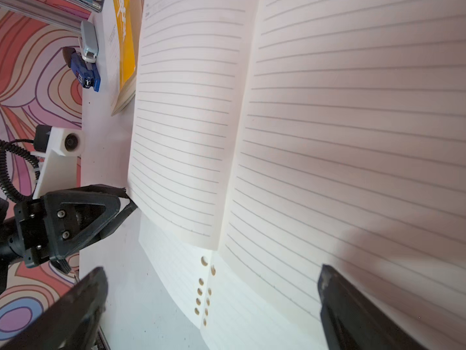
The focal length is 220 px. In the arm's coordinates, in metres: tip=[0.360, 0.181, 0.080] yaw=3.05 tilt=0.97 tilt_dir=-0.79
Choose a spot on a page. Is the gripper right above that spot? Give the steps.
Page: at (383, 173)
Where the gripper would land: (290, 249)
Offset right in the image ≈ 0.050 m
Offset up in the image ≈ 0.044 m
Image right, in the arm's axes = (cos(yaw), sin(yaw)) = (cos(3.05), sin(3.05)) = (-0.996, 0.091)
Image up, in the arm's axes = (-sin(yaw), cos(yaw)) = (-0.091, -0.996)
Move = offset right * image right + offset up * image up = 0.050 * (-0.996, 0.091) + 0.044 * (-0.091, -0.996) = (-0.054, -0.039) m
New position = tip + move = (0.360, 0.181) + (-0.054, -0.039) = (0.306, 0.142) m
Distance to move = sqrt((-0.054)^2 + (-0.039)^2) = 0.067 m
Lined up (within 0.02 m)? 0.067 >= 0.02, so no
